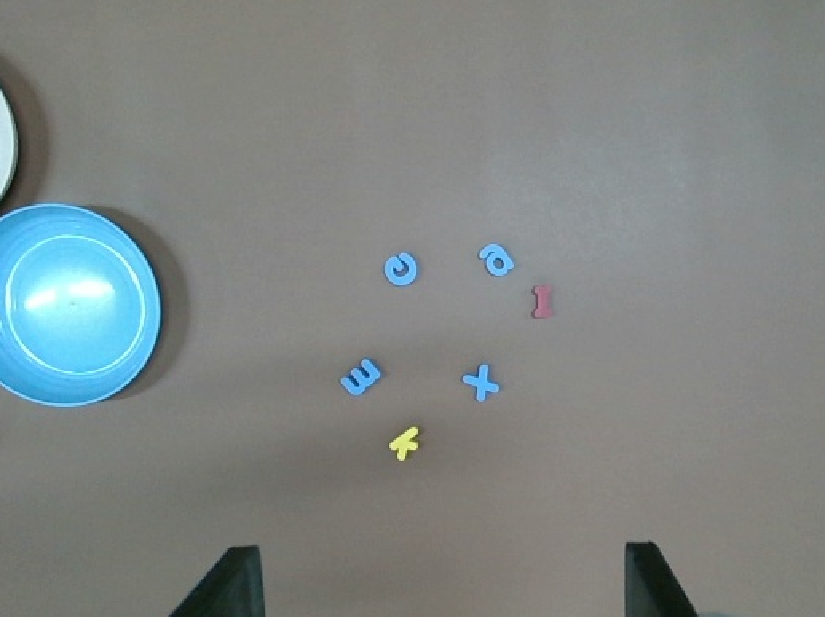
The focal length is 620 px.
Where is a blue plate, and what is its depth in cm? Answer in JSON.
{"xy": [64, 294], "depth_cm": 61.4}
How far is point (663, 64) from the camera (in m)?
0.595
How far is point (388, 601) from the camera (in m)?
0.650
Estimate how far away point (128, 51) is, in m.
0.596
